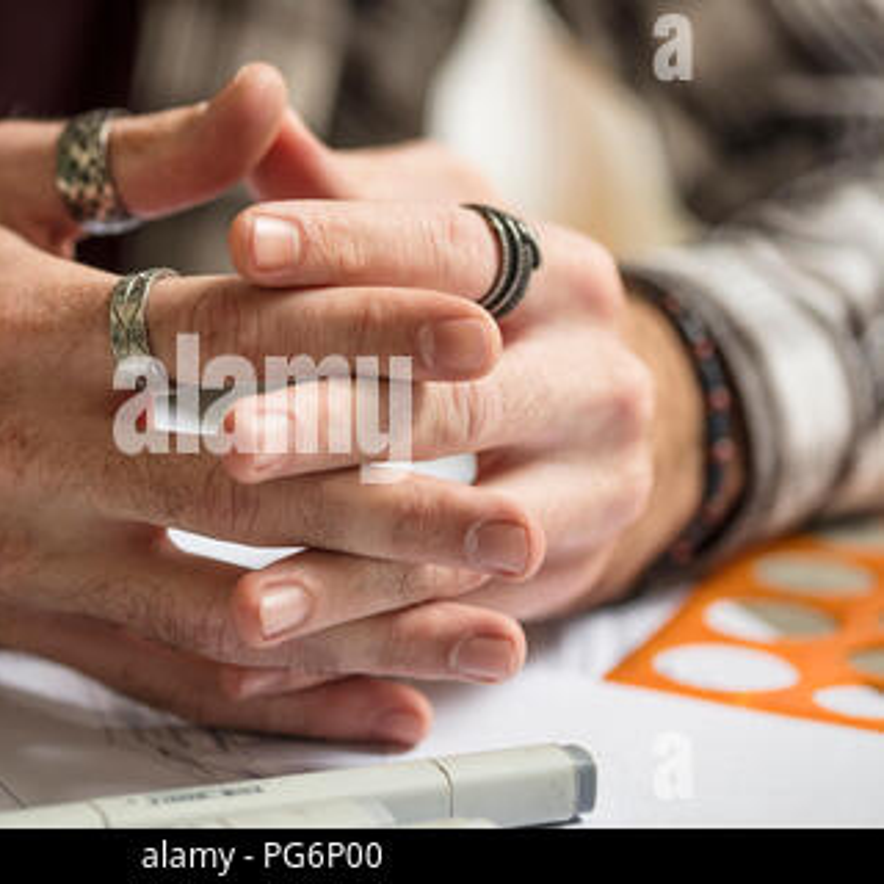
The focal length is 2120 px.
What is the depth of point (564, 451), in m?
0.445
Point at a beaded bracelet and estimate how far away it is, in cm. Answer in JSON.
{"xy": [714, 426], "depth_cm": 50.6}
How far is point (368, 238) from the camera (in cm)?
40.2
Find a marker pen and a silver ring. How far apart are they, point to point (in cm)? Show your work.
Marker pen: at (346, 794), depth ≈ 36.4 cm
Silver ring: at (92, 175), depth ≈ 44.6 cm
Gap across the image ≈ 12.7 cm
Depth gap = 44.6 - 36.4 = 8.2 cm
Straight-line distance = sqrt(gap across the image^2 + depth gap^2) = sqrt(12.7^2 + 8.2^2) = 15.1 cm
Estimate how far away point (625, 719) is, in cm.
42.0
